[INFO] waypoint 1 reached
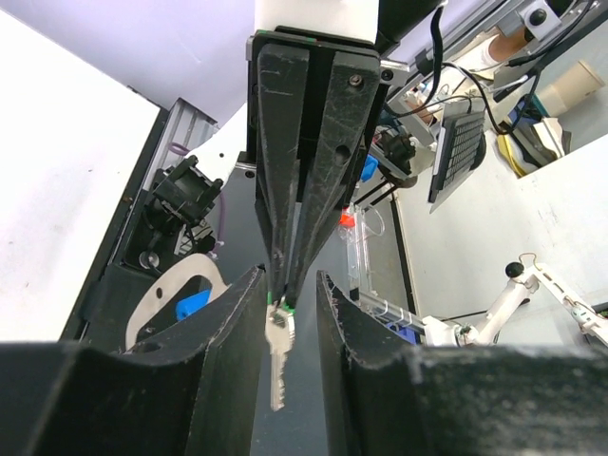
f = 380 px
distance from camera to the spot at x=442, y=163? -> 62.3 cm
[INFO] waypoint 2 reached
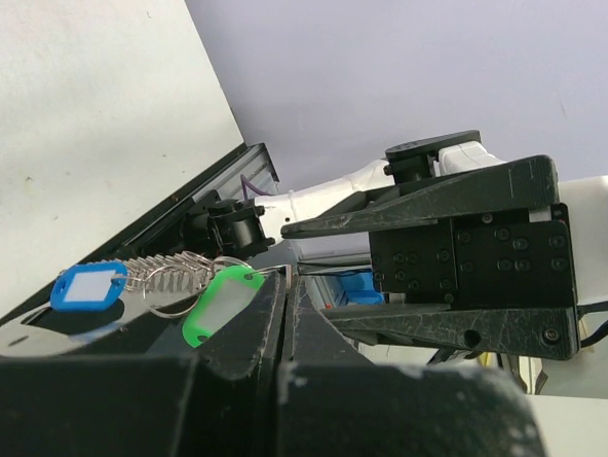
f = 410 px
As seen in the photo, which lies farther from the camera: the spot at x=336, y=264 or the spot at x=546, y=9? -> the spot at x=336, y=264
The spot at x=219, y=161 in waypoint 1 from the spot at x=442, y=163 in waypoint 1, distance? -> 36.5 cm
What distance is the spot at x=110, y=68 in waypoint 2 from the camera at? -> 55.2 cm
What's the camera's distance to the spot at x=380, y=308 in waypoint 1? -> 88.8 cm
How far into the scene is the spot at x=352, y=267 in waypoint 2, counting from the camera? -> 88.0 cm
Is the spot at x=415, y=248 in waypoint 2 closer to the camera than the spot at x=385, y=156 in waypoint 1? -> yes
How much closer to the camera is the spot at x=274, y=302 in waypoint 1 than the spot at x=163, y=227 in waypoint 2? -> 39.9 cm
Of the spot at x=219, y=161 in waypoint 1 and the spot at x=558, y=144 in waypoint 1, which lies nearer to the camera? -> the spot at x=219, y=161 in waypoint 1
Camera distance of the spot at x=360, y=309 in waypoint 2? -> 18.1 cm
